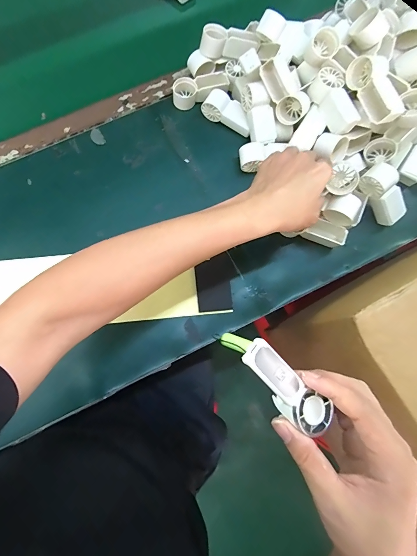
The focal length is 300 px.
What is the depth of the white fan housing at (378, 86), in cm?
40.5
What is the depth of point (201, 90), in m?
0.489
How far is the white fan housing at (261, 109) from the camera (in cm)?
46.7
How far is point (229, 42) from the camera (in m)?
0.468
